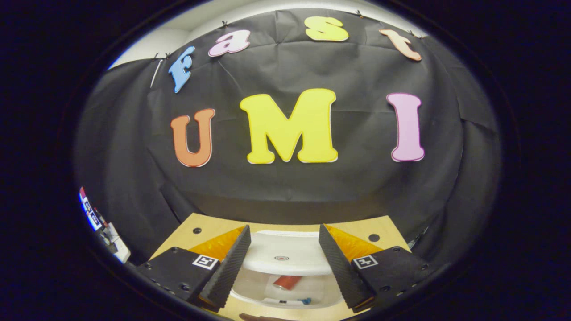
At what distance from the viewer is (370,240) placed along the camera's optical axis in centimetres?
46.4

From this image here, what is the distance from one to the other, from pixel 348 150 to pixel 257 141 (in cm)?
34.2

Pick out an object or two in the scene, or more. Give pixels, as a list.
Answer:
- red pop can (287, 281)
- bin (268, 300)
- lid (285, 254)

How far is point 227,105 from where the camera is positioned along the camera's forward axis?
19.79 inches

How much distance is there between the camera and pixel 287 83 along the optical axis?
0.44 m

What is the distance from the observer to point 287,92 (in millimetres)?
451

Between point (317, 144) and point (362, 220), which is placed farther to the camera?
point (362, 220)

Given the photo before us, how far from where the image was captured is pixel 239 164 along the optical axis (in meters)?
0.57

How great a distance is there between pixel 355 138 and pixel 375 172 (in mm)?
172

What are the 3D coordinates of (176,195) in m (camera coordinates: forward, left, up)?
(0.687, 0.713, -0.219)

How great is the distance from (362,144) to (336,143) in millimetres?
98

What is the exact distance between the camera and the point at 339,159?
50.1 cm

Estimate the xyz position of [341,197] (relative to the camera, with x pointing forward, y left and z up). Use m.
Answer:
(0.541, -0.223, -0.148)

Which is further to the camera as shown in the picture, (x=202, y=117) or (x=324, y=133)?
(x=202, y=117)

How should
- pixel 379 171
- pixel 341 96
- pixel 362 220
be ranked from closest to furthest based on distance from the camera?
pixel 341 96 < pixel 379 171 < pixel 362 220

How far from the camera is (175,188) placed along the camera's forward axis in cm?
66.4

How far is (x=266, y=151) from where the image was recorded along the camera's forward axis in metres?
0.54

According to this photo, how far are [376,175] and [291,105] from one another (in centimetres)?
44.0
